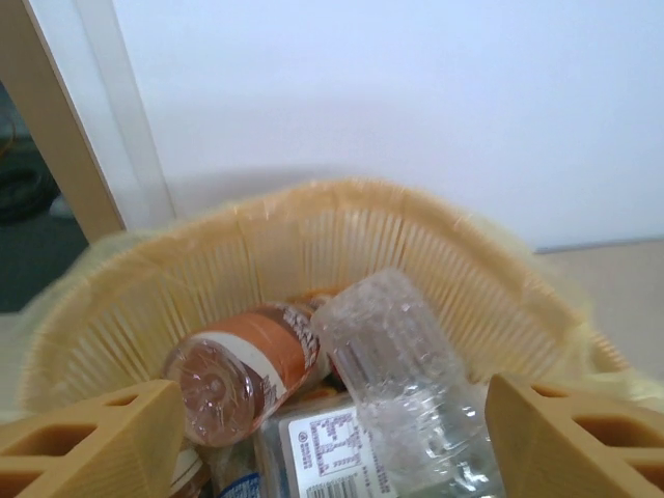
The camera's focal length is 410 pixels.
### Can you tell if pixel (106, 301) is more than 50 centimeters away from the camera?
no

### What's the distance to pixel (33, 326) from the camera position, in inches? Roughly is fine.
7 inches

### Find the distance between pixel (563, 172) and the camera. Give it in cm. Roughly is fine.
56 centimeters

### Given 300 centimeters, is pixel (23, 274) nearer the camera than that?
yes

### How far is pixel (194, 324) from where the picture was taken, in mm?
278 millimeters

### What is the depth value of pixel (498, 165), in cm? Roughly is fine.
53 centimeters

